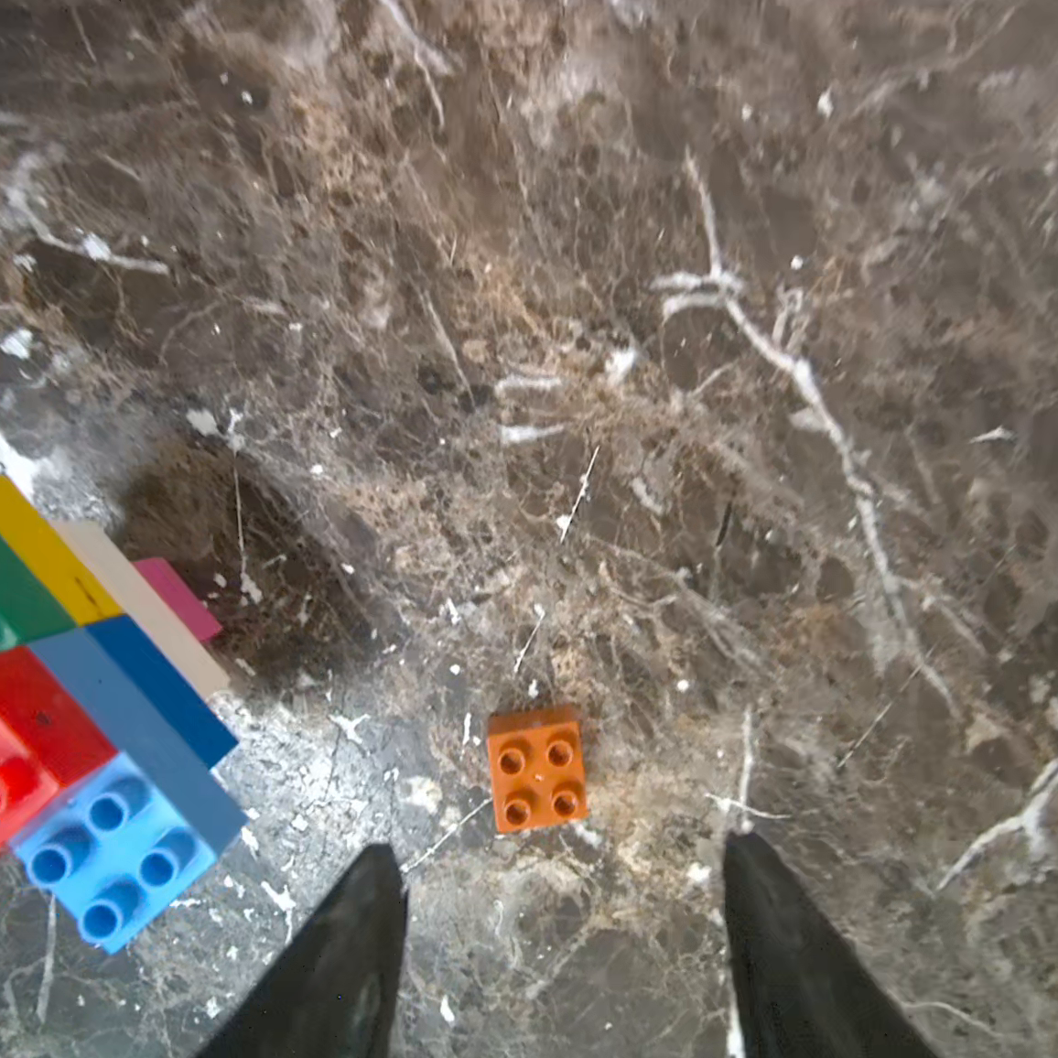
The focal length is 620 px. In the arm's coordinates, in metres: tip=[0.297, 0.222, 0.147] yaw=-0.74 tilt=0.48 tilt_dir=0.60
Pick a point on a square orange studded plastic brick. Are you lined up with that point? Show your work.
Square orange studded plastic brick: at (531, 740)
Where the gripper would land: (523, 675)
Error right in the picture ~ 0.001 m
Error up in the picture ~ -0.016 m
Picture right, in the arm's axes = (cos(yaw), sin(yaw)) = (cos(-0.74), sin(-0.74)) = (0.738, -0.674)
Picture up, in the arm's axes = (-sin(yaw), cos(yaw)) = (0.674, 0.738)
Move = error right * picture right + error up * picture up = 0.001 * (0.738, -0.674) + (-0.016) * (0.674, 0.738) = (-0.010, -0.012) m
Goal = tip + move = (0.297, 0.222) + (-0.010, -0.012) = (0.287, 0.210) m
Distance to move = sqrt((-0.010)**2 + (-0.012)**2) = 0.016 m
Lined up (within 0.02 m)? 0.016 < 0.02, so yes
